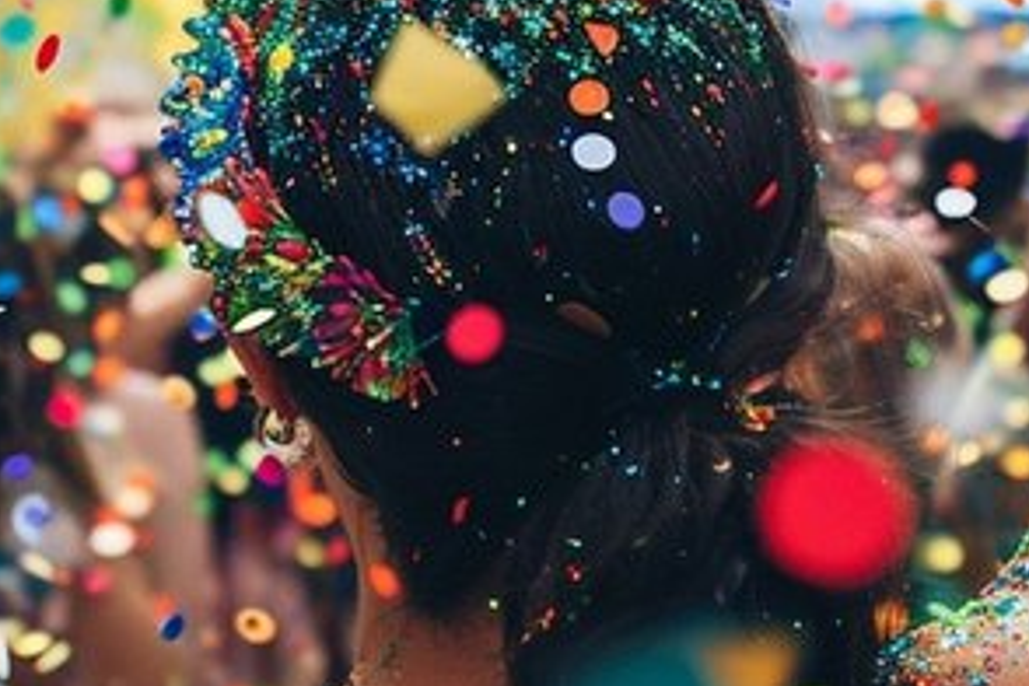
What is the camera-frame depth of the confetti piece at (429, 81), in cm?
130.6
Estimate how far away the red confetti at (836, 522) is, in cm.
136.6
